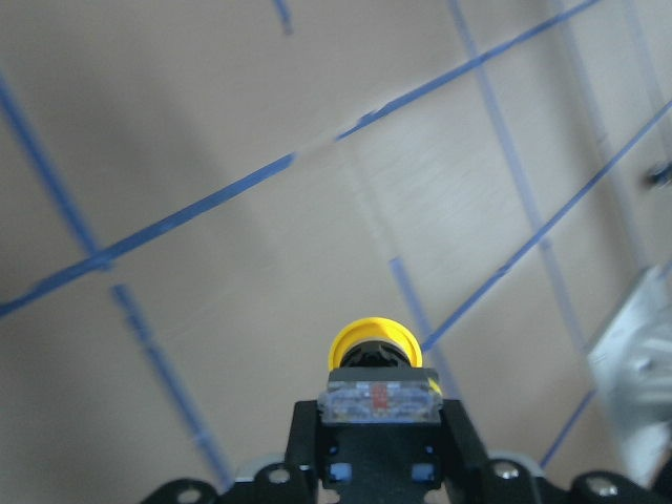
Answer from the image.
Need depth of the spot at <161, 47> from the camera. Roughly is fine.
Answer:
Approximately 0.37 m.
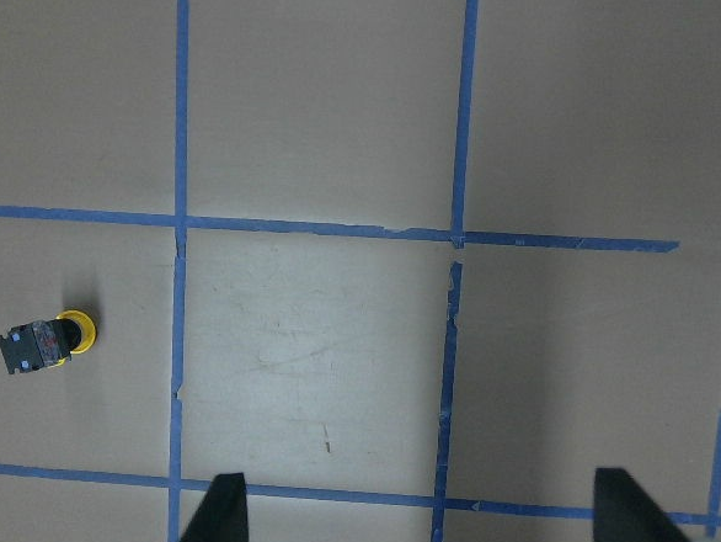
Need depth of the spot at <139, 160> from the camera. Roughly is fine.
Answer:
Approximately 0.49 m.
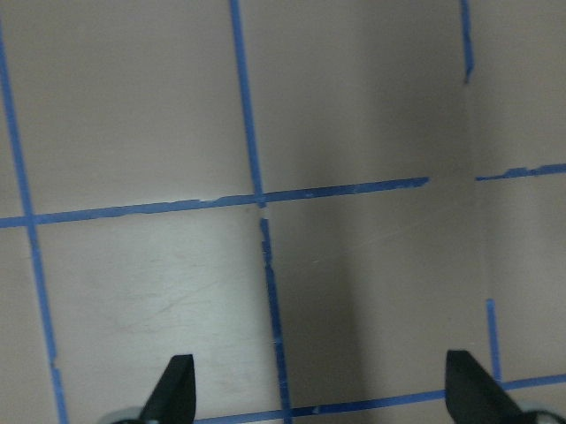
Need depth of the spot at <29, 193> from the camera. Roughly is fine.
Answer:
Approximately 0.41 m.
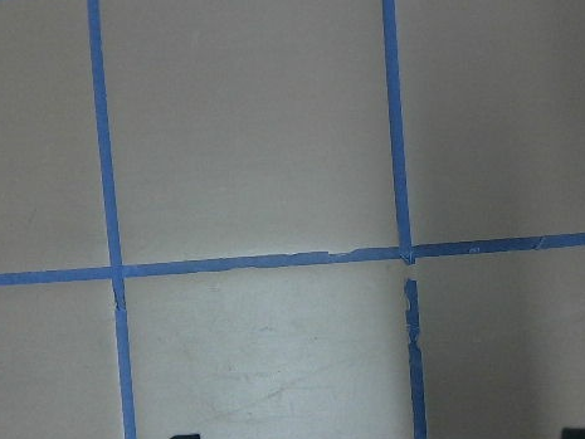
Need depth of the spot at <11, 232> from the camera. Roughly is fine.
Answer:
Approximately 0.50 m.
